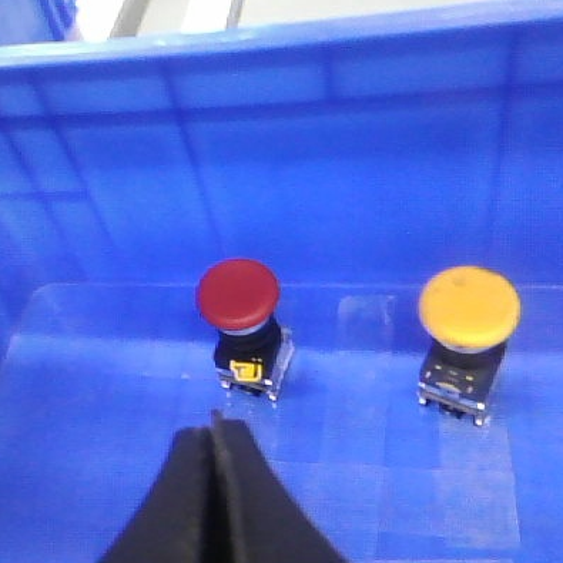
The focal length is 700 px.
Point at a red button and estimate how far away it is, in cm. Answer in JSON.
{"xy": [237, 291], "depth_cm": 30.2}
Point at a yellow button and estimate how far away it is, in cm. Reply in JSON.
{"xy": [468, 305], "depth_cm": 27.2}
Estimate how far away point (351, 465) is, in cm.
31.8
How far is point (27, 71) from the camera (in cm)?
30.4
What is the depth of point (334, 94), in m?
0.28
